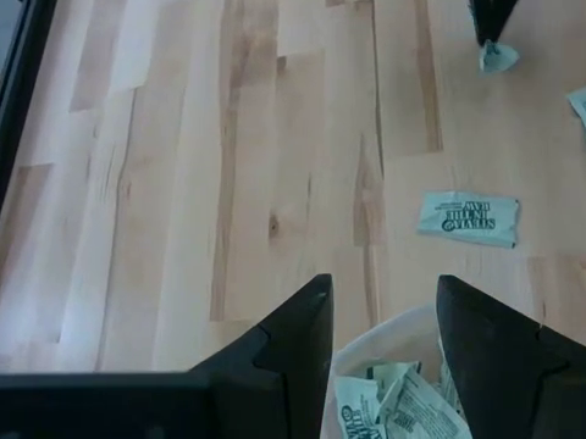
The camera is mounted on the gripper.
<question>the depth at the green packet at <466, 217> in centimetres? Digits only.</question>
<answer>25.6</answer>
<question>What's the span of the green packet at <466, 217> along its longest direction in centimetres? Digits only.</question>
<answer>6.0</answer>
<question>What does the green packet at <466, 217> measure across in centimetres? Digits only.</question>
<answer>3.1</answer>
